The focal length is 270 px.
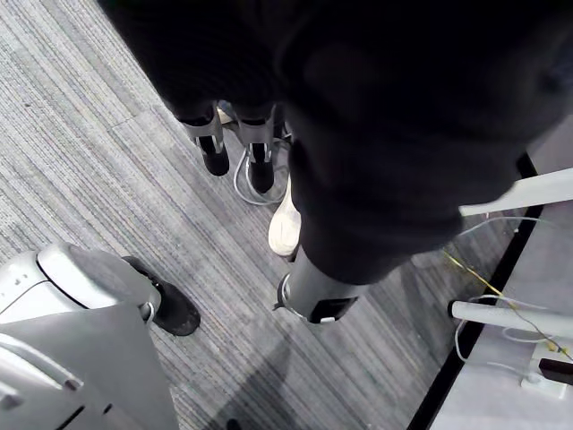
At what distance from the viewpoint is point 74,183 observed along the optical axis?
0.49m

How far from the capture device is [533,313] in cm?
67.4

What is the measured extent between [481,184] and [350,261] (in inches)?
1.76

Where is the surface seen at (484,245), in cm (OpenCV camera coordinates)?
(70.0, 7.1, 100.3)

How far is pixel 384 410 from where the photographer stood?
727mm

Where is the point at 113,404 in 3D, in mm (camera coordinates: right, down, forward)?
(-76, 75, 114)

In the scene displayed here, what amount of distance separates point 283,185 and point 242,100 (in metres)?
0.59

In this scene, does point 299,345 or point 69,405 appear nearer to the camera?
point 69,405

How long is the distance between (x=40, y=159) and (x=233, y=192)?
339mm

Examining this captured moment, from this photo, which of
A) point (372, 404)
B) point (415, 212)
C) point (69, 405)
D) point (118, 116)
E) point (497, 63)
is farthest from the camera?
point (372, 404)

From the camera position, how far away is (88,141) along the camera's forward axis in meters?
0.50

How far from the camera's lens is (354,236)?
0.263 feet

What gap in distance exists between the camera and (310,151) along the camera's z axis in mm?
70

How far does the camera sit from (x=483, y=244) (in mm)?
997

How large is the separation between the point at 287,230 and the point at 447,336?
2.139 ft

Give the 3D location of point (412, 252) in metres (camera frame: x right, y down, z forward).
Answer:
(0.035, 0.008, 0.081)

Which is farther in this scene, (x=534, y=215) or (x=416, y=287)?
(x=534, y=215)

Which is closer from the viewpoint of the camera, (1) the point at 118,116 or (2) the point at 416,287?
(1) the point at 118,116

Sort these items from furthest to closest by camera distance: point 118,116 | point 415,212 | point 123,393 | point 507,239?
point 507,239, point 118,116, point 123,393, point 415,212

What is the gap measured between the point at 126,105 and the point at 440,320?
39.89 inches

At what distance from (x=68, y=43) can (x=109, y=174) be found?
25.7cm

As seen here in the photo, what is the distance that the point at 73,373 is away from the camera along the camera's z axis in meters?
0.11

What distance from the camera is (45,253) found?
19.5cm
